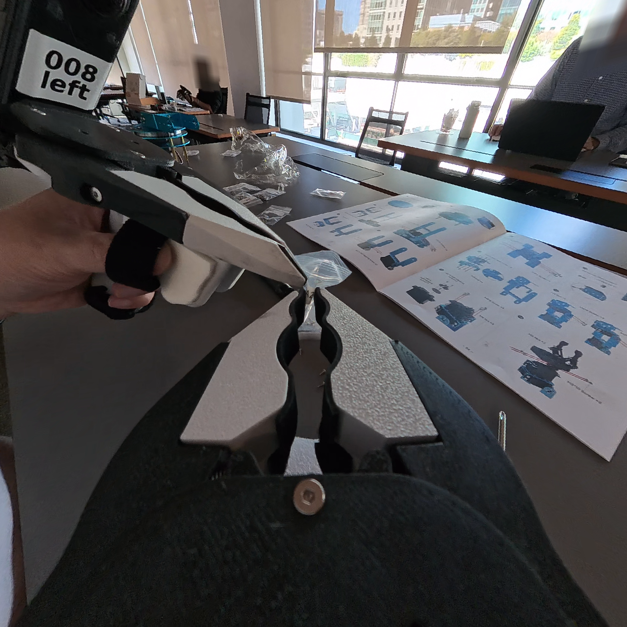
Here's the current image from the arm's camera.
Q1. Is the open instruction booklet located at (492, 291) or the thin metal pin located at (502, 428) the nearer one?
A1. thin metal pin

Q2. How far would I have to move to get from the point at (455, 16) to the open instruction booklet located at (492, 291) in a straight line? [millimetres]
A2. 3884

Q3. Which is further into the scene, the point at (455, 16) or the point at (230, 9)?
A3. point at (230, 9)

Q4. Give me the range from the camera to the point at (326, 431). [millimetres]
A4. 172

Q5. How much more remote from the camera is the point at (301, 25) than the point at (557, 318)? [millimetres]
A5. 3377

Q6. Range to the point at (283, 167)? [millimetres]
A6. 609

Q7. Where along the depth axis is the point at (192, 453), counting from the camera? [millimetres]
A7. 62

